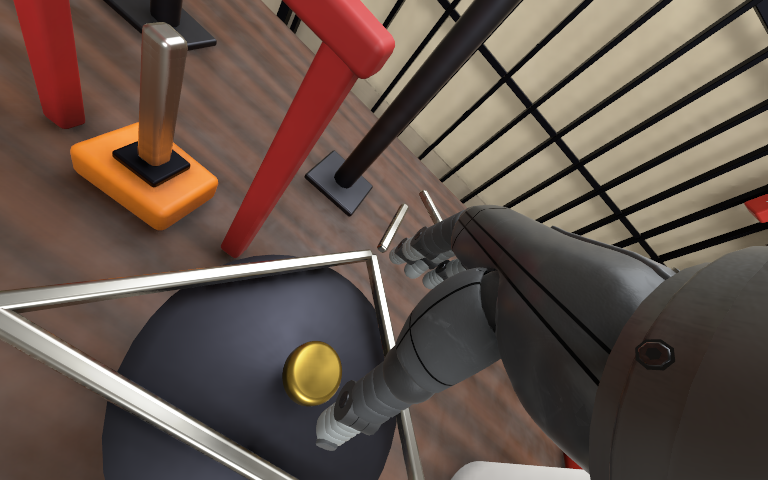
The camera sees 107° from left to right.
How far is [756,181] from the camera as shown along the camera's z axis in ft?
4.514

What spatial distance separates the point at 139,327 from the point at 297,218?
0.718 feet

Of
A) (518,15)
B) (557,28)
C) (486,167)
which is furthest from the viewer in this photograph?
(486,167)

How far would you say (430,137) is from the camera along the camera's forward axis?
177.8cm

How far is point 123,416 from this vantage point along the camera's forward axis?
5.59 inches

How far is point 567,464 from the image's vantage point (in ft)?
1.734

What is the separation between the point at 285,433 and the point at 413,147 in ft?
5.973

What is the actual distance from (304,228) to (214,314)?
251 millimetres

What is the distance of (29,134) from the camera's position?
0.919ft

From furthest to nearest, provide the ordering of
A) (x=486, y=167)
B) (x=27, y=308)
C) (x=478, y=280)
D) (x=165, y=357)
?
1. (x=486, y=167)
2. (x=165, y=357)
3. (x=27, y=308)
4. (x=478, y=280)

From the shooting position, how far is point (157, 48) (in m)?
0.198

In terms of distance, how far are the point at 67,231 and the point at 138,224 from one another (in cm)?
5.1

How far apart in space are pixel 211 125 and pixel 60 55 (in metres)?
0.167

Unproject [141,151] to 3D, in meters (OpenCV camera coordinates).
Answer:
(-0.232, -0.085, 0.275)

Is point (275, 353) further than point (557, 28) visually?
No

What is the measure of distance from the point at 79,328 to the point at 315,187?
1.035ft

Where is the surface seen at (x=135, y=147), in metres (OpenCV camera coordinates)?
(-0.246, -0.092, 0.286)

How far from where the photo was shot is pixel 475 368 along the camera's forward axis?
3.02 inches

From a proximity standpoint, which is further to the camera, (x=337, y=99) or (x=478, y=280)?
(x=337, y=99)

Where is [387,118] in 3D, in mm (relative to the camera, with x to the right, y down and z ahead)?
(5, -167, 395)

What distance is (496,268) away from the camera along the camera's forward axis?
7.6cm

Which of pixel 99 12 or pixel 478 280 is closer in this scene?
pixel 478 280

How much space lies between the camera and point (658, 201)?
4.799ft
